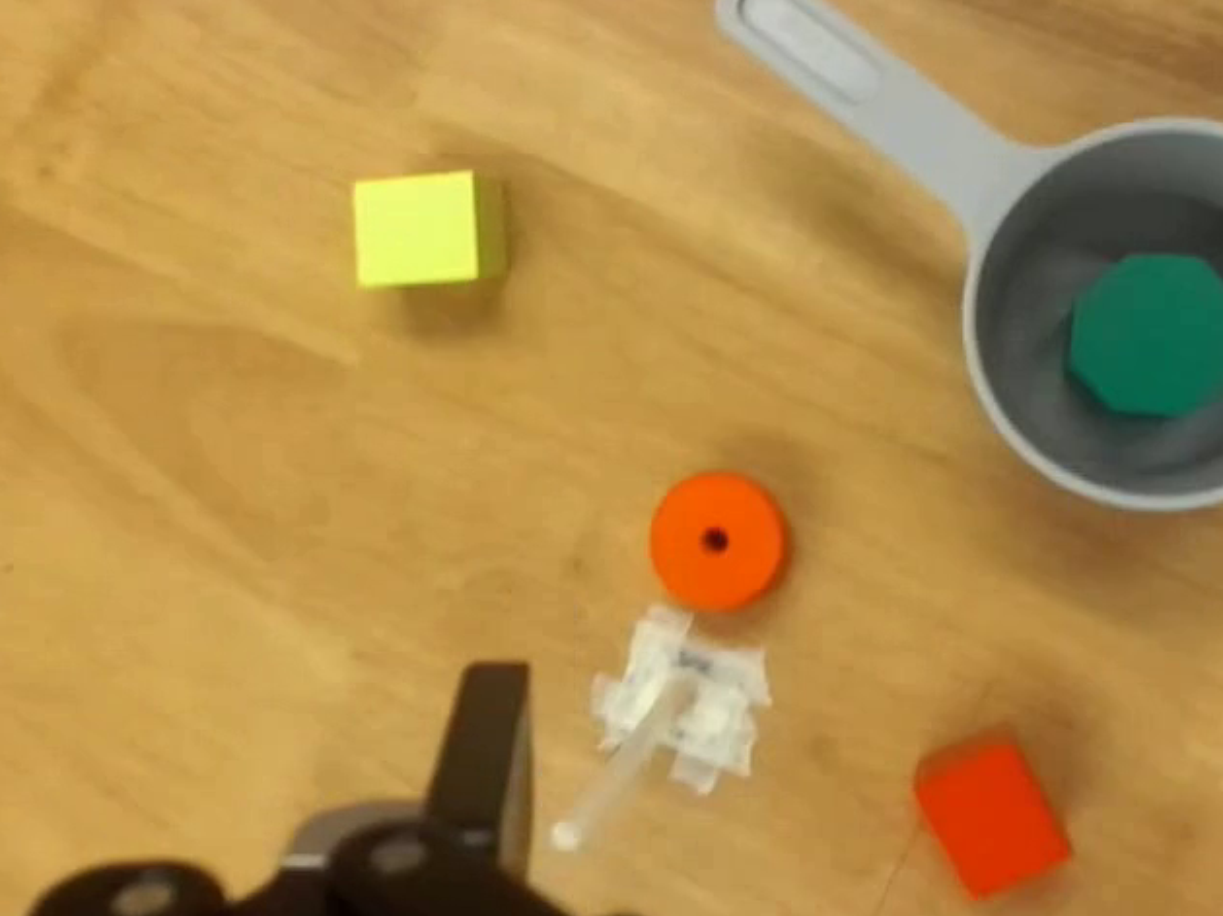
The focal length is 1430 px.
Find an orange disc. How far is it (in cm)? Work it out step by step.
Pixel: (726, 568)
Opposite edges: (648, 542), (790, 542)
Size in the image = 790 - 648 = 142 px
True size: about 3.8 cm
Distance from the camera = focal length * true size / size in the image = 1430 * 3.8 / 142 = 38.3 cm
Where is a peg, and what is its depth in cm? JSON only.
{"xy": [627, 765], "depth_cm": 34.3}
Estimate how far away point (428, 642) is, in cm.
41.5
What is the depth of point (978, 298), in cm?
32.8
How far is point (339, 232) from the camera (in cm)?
41.5
